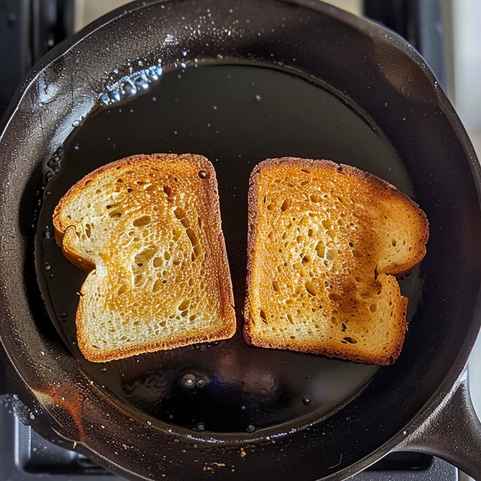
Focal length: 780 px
teleop here, will the bread slice with notch near (147,256) fit between the pads at 0.2 metres open?
Yep.
